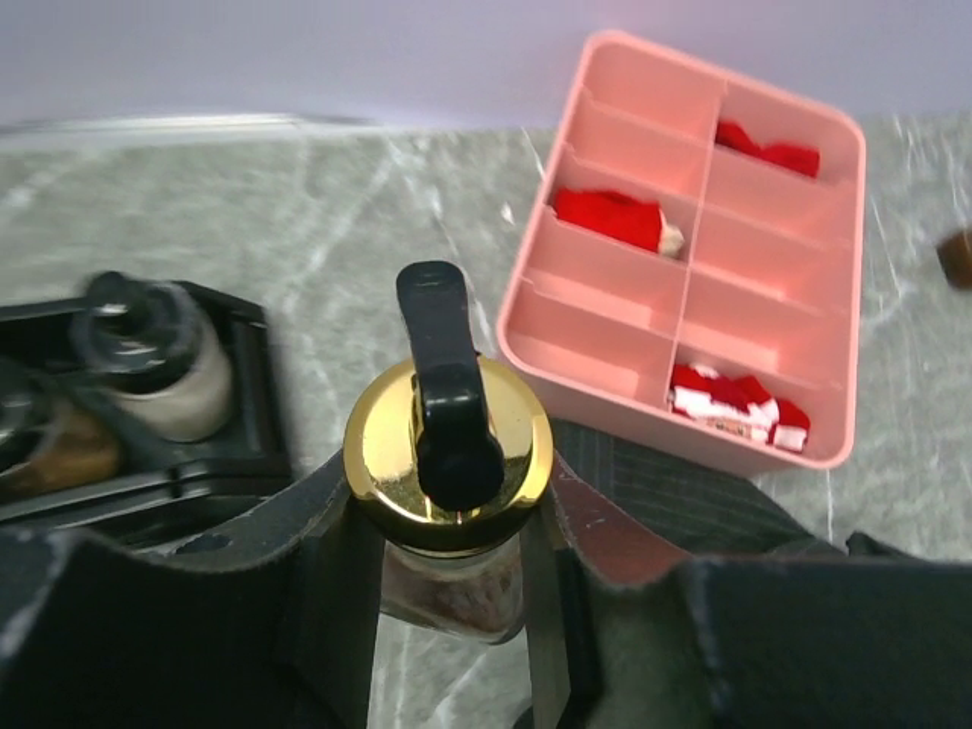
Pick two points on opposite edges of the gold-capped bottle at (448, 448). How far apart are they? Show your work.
True size: about 3.8 cm
Edge pixels: (346, 429), (551, 468)
Apparent size = sqrt((551 - 346)^2 + (468 - 429)^2) = 209 px
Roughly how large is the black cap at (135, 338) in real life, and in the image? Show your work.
True size: about 5.8 cm
Edge pixels: (124, 391), (148, 281)
Apparent size = sqrt((148 - 124)^2 + (391 - 281)^2) = 113 px
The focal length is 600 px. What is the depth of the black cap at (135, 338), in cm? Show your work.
Depth = focal length * true size / apparent size = 600 * 5.8 / 113 = 30.8 cm
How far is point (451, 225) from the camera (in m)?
0.484
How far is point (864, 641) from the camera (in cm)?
3.3
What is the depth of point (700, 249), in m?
0.481
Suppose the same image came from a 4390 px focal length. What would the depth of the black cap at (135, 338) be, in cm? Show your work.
Depth = focal length * true size / apparent size = 4390 * 5.8 / 113 = 225.3 cm
